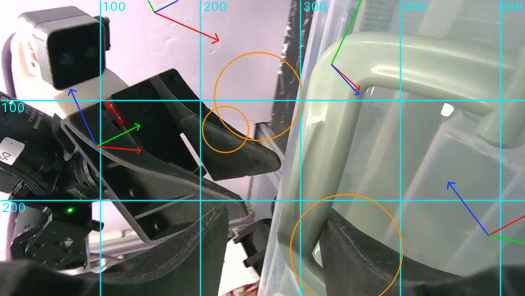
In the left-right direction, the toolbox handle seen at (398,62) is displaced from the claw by 4.4 centimeters right.
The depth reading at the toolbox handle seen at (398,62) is 9.0 centimeters.
